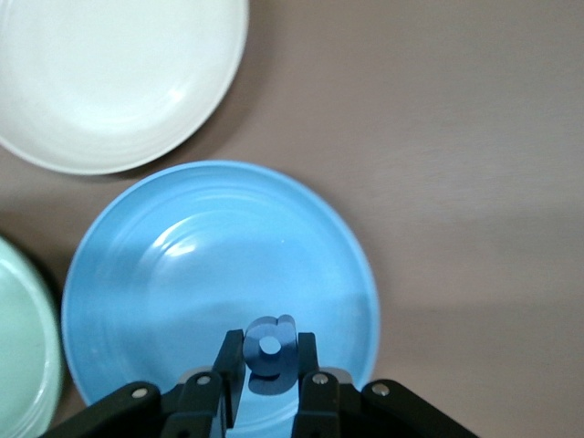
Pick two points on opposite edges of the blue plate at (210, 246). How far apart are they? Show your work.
Actual size ≈ 20.6 cm
Edge pixels: (66, 287), (369, 269)
Size in the image = √((369 − 66)² + (287 − 269)²) = 304 px
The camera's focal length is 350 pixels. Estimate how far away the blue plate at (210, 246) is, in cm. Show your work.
Distance = focal length × actual size ÷ size in the image = 350 × 20.6 ÷ 304 = 23.7 cm
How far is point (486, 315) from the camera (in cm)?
23.7
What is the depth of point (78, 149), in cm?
25.6
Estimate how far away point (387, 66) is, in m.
0.241
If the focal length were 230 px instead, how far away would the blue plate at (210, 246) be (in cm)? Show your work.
Distance = focal length × actual size ÷ size in the image = 230 × 20.6 ÷ 304 = 15.6 cm
